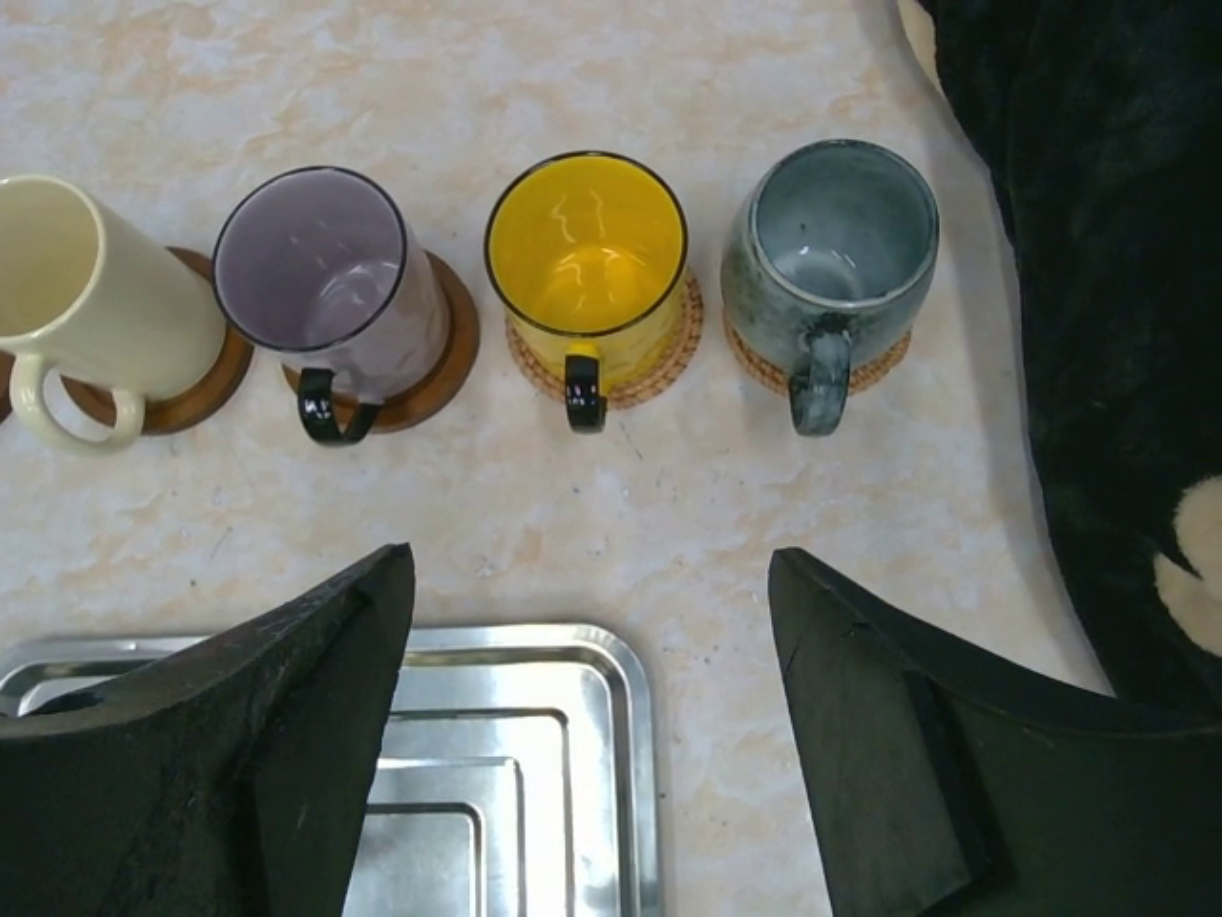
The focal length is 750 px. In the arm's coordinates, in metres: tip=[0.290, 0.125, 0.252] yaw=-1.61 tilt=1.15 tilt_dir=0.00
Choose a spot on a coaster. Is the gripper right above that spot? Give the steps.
Coaster: at (172, 415)
Spot straight below the gripper: (637, 631)
Offset right in the picture ≈ -0.251 m
Offset up in the picture ≈ 0.112 m
Picture right, in the arm's axes = (cos(yaw), sin(yaw)) = (cos(-1.61), sin(-1.61)) = (-0.039, -0.999)
Picture up, in the arm's axes = (-sin(yaw), cos(yaw)) = (0.999, -0.039)
Move = offset right × picture right + offset up × picture up = -0.251 × (-0.039, -0.999) + 0.112 × (0.999, -0.039) = (0.122, 0.246) m
Target = tip + move = (0.290, 0.125) + (0.122, 0.246) = (0.412, 0.371) m
Length of the move = √(0.122² + 0.246²) = 0.275 m
Lined up (within 0.02 m)? 0.275 ≥ 0.02, so no
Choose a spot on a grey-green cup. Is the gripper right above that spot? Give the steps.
Grey-green cup: at (829, 256)
Spot straight below the gripper: (637, 631)
Offset right in the picture ≈ 0.103 m
Offset up in the picture ≈ 0.188 m
Picture right, in the arm's axes = (cos(yaw), sin(yaw)) = (cos(-1.61), sin(-1.61)) = (-0.039, -0.999)
Picture up, in the arm's axes = (-sin(yaw), cos(yaw)) = (0.999, -0.039)
Move = offset right × picture right + offset up × picture up = 0.103 × (-0.039, -0.999) + 0.188 × (0.999, -0.039) = (0.184, -0.110) m
Target = tip + move = (0.290, 0.125) + (0.184, -0.110) = (0.474, 0.015) m
Length of the move = √(0.184² + (-0.110)²) = 0.214 m
Lined up (within 0.02 m)? 0.214 ≥ 0.02, so no
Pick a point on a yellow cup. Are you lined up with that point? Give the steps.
Yellow cup: at (587, 230)
Spot straight below the gripper: (637, 631)
Offset right in the picture ≈ -0.023 m
Offset up in the picture ≈ 0.196 m
Picture right, in the arm's axes = (cos(yaw), sin(yaw)) = (cos(-1.61), sin(-1.61)) = (-0.039, -0.999)
Picture up, in the arm's axes = (-sin(yaw), cos(yaw)) = (0.999, -0.039)
Move = offset right × picture right + offset up × picture up = -0.023 × (-0.039, -0.999) + 0.196 × (0.999, -0.039) = (0.197, 0.015) m
Target = tip + move = (0.290, 0.125) + (0.197, 0.015) = (0.487, 0.140) m
Length of the move = √(0.197² + 0.015²) = 0.198 m
Lined up (within 0.02 m)? 0.198 ≥ 0.02, so no
